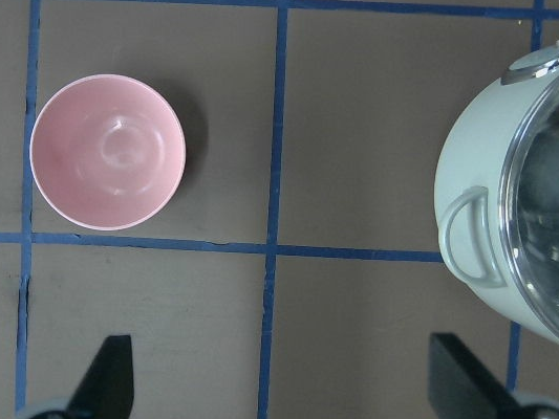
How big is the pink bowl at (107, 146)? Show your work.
Real size: about 13.4 cm
Edge pixels: (108, 74), (108, 229)
Apparent size = 229 - 74 = 155 px
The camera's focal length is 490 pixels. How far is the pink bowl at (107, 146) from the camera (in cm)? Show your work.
Distance from the camera = focal length * real size / apparent size = 490 * 13.4 / 155 = 42.4 cm
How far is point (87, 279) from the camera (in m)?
0.477
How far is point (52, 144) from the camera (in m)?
0.440
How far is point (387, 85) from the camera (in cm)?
46.5
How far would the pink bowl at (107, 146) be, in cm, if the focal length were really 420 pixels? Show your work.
Distance from the camera = focal length * real size / apparent size = 420 * 13.4 / 155 = 36.3 cm
